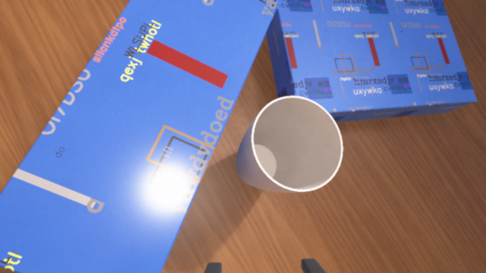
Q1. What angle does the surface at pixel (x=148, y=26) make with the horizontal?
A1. Approx. 0°.

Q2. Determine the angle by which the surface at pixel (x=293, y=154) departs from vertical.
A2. Approx. 9°.

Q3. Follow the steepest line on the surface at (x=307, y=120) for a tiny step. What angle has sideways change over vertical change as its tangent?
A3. Approx. 3°.

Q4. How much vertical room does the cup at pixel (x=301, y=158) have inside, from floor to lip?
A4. Approx. 10 centimeters.

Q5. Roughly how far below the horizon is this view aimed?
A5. Approx. 70°.

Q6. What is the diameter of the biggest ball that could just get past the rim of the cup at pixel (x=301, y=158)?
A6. Approx. 6 centimeters.

